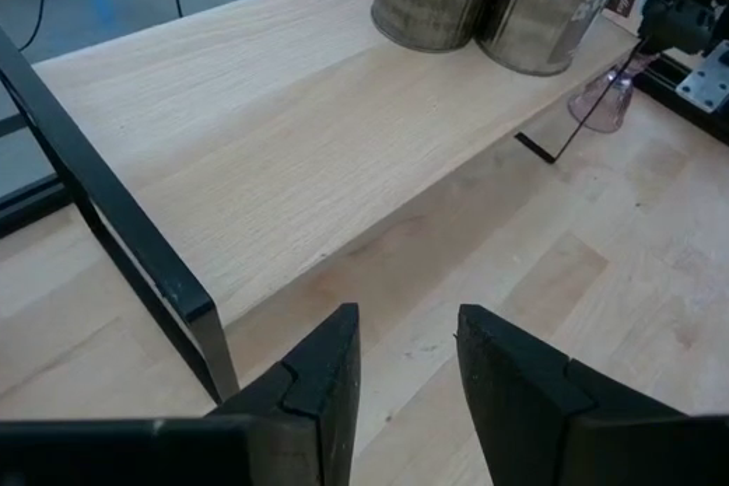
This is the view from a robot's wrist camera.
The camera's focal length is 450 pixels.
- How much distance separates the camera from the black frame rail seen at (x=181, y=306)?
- Approximately 158mm.
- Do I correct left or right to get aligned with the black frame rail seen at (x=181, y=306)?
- Confirmed: left.
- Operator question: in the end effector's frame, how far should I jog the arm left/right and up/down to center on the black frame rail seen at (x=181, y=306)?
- Move the gripper 74mm to the left and 20mm down.
